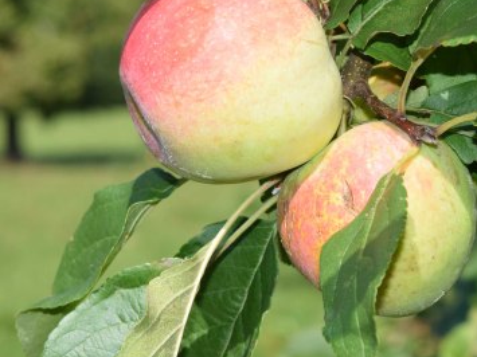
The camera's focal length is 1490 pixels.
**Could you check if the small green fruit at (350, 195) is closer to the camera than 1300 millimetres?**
yep

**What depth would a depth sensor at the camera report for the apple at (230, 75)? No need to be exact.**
Somewhere near 502 millimetres.

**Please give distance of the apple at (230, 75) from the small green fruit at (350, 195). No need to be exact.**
Around 59 millimetres.

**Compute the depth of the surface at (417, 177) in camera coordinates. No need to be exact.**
Roughly 512 millimetres.

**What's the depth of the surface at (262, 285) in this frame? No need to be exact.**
Looks like 583 millimetres.

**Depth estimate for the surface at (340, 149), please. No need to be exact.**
523 millimetres.

